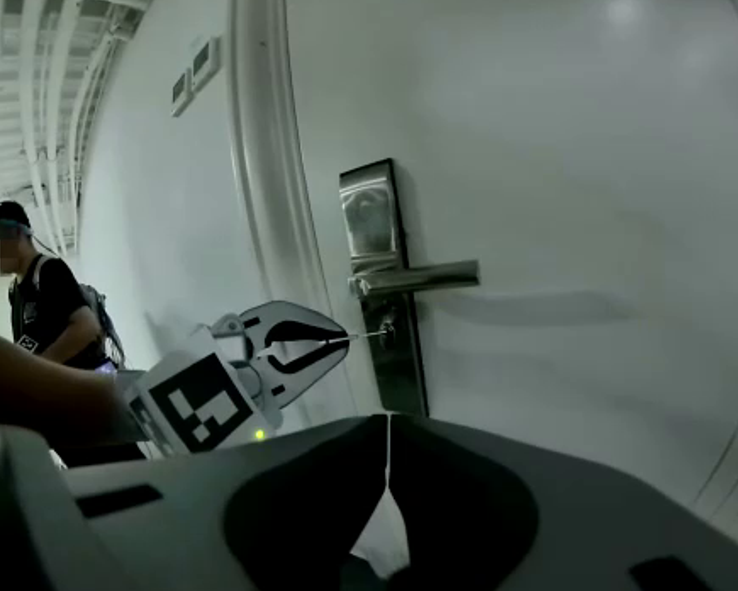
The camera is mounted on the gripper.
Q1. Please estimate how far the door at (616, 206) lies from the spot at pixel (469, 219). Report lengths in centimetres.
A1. 14.3

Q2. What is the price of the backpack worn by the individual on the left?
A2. The photo cannot show its price

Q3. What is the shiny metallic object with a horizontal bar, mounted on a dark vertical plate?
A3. A door handle

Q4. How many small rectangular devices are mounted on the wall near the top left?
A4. There are two small rectangular devices mounted on the wall.

